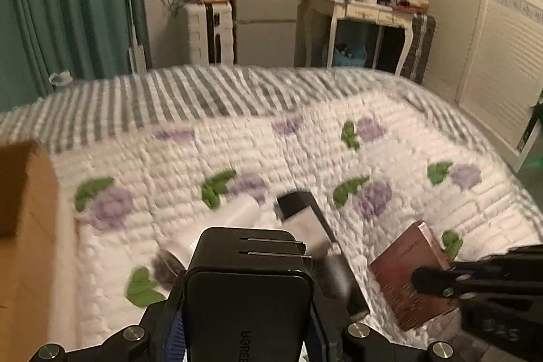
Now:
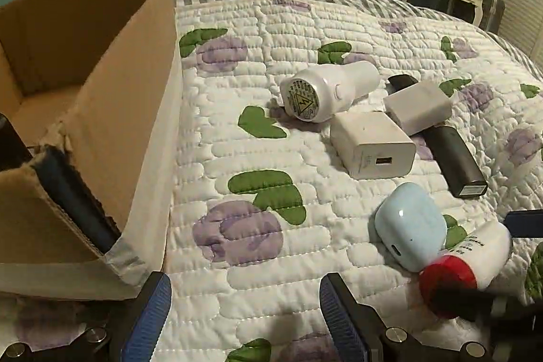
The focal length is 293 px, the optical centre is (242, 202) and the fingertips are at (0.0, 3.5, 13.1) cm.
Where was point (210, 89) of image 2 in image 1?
[103, 249]
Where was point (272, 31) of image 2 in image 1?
[154, 175]
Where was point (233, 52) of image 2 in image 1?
[120, 205]
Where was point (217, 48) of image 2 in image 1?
[106, 202]
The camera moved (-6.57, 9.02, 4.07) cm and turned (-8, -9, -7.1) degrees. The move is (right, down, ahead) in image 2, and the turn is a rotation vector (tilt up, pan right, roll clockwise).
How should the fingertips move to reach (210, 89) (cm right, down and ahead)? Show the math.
In image 1: (103, 249)
Lens distortion: too large to triangulate
Depth by eye ≈ 23.2 cm
Right of the camera ≈ -2.7 cm
Down from the camera ≈ -9.6 cm
Offset = (right, down, depth) - fingertips = (-2.7, -9.6, 23.2) - (0.0, 3.5, 13.1) = (-2.7, -13.1, 10.1) cm
Between the fingers? no
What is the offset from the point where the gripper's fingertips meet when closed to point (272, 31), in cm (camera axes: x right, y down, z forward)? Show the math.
In image 1: (154, 175)
Lens distortion: too large to triangulate
Depth by eye ≈ 24.8 cm
Right of the camera ≈ 3.0 cm
Down from the camera ≈ -16.7 cm
Offset = (right, down, depth) - fingertips = (3.0, -16.7, 24.8) - (0.0, 3.5, 13.1) = (3.0, -20.2, 11.7) cm
Between the fingers? no
